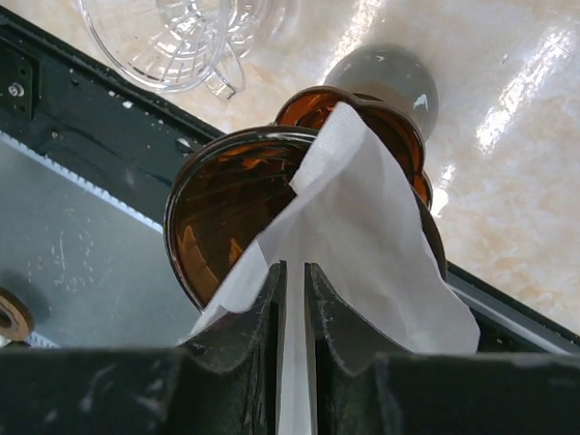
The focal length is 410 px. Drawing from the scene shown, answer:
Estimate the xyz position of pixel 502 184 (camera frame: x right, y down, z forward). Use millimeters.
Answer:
(168, -26, 313)

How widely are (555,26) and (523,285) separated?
0.212 m

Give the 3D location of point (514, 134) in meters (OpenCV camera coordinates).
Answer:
(0.166, -0.062, 0.292)

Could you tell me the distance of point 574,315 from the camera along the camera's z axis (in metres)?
0.349

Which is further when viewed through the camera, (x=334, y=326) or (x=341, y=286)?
(x=341, y=286)

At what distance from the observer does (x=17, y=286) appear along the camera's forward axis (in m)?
0.596

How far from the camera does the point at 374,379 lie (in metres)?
0.039

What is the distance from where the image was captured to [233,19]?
317 millimetres

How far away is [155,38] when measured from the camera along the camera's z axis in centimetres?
34.6

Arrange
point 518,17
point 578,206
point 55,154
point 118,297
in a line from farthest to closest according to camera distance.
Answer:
point 118,297 → point 55,154 → point 578,206 → point 518,17

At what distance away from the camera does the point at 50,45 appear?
15.19 inches

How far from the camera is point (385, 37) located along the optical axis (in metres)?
0.288

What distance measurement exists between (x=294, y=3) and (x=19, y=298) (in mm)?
582

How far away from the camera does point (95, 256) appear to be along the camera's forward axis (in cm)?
51.4

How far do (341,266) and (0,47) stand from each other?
41.7cm

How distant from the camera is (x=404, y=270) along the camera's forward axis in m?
0.160

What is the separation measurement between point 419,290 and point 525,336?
28.4 cm

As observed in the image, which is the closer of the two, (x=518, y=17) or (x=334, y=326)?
(x=334, y=326)

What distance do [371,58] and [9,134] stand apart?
1.317ft

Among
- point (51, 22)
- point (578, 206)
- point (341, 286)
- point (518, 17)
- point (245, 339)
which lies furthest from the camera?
point (51, 22)

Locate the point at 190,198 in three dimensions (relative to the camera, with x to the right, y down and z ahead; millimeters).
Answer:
(-38, -7, 156)

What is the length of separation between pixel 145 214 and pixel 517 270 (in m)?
0.373

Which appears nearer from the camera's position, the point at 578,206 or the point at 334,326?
the point at 334,326
